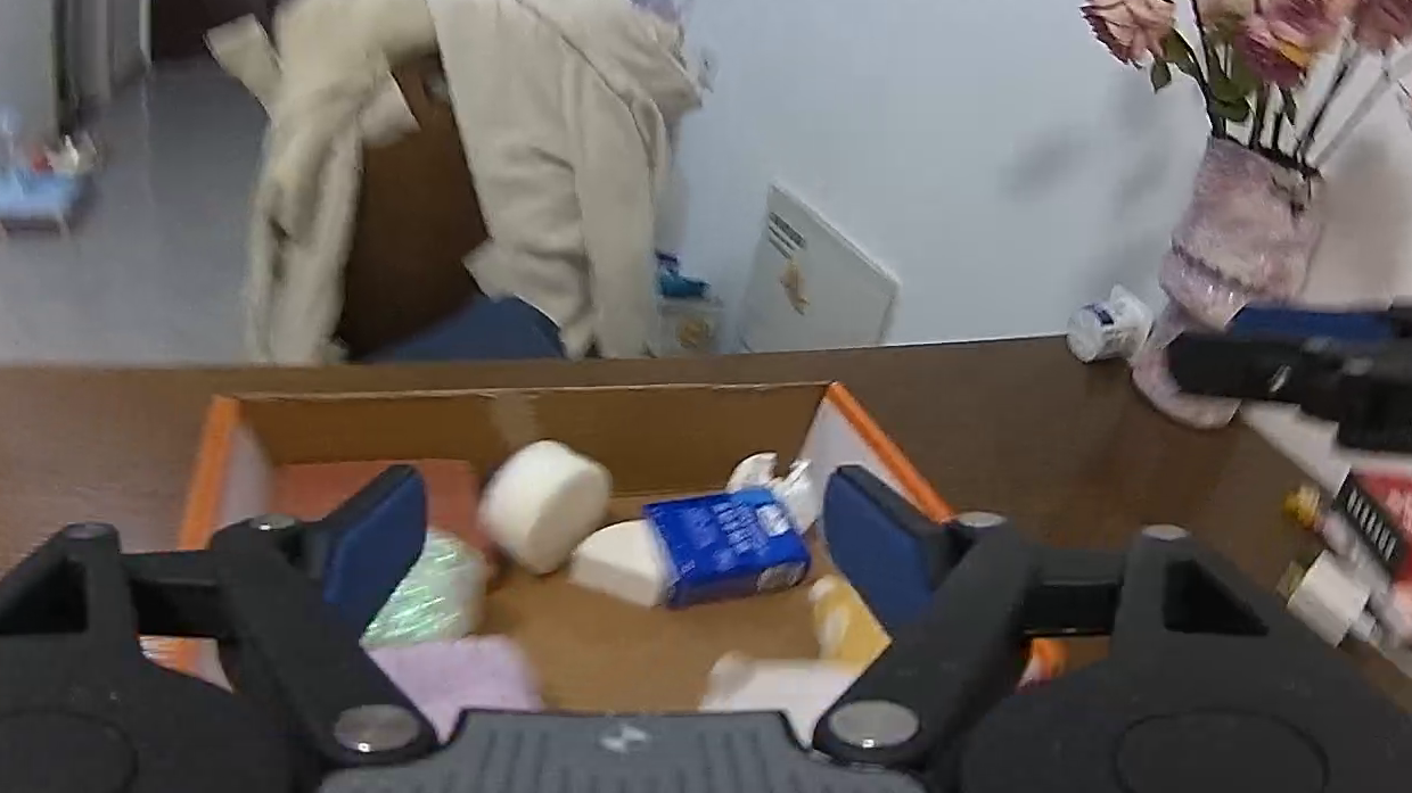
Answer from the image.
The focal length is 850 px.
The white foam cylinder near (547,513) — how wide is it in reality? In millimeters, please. Somewhere near 61 mm.
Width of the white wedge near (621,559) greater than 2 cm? yes
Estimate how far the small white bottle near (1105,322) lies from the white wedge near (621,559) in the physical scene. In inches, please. 21 in or so.
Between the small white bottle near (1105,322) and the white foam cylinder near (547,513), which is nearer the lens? The white foam cylinder, by the look of it.
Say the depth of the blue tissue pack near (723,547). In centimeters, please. 40 cm.
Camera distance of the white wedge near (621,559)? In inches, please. It's about 15 in away.
